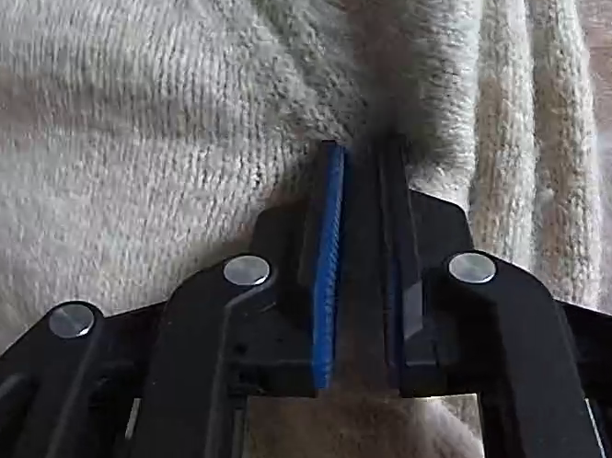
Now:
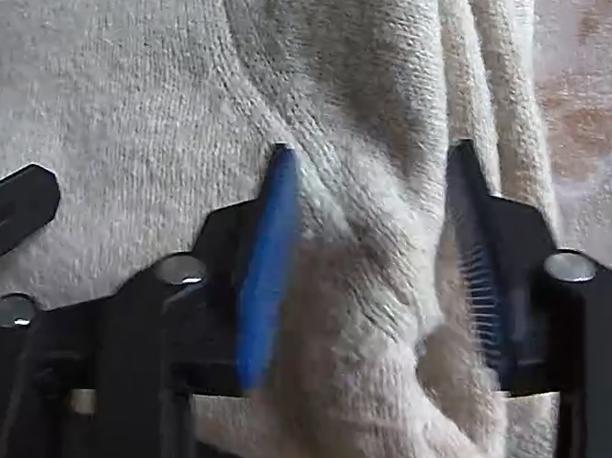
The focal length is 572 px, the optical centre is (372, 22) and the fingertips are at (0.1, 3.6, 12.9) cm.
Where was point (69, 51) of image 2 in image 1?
out of view
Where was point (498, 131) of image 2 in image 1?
[534, 56]
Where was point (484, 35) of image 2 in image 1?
out of view
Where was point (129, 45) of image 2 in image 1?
out of view
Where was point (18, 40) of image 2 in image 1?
out of view
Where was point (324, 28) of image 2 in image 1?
out of view
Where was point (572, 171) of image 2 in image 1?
[604, 115]
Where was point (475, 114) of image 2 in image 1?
[509, 31]
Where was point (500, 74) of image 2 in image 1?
out of view
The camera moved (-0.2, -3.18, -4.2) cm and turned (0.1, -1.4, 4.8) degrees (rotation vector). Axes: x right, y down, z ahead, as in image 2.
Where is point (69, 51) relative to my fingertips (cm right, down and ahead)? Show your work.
In image 1: out of view, so can't triangulate
Depth by eye: about 18.2 cm
Right of the camera: about -10.7 cm
Down from the camera: about 1.0 cm
Offset = (right, down, depth) - fingertips = (-10.7, 1.0, 18.2) - (0.1, 3.6, 12.9) = (-10.8, -2.6, 5.3) cm
Between the fingers? no
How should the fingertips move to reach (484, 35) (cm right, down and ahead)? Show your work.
In image 1: out of view, so can't triangulate
Depth by eye: about 17.4 cm
Right of the camera = (x - centre x) * depth / focal length = (484 - 372) * 17.4 / 572 = 3.4 cm
Down from the camera = (y - centre y) * depth / focal length = (35 - 22) * 17.4 / 572 = 0.4 cm
Offset = (right, down, depth) - fingertips = (3.4, 0.4, 17.4) - (0.1, 3.6, 12.9) = (3.3, -3.2, 4.5) cm
Between the fingers? no
